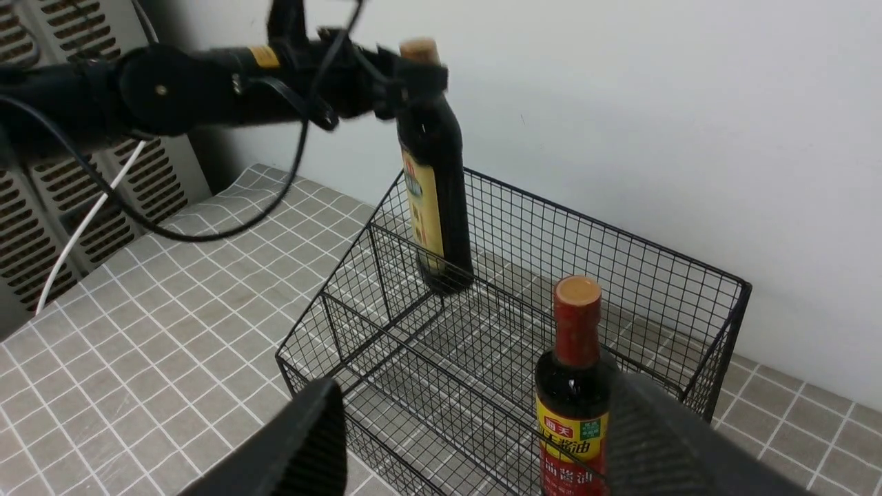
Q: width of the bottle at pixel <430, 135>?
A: 5.5cm.
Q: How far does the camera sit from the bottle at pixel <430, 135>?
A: 54.9cm.
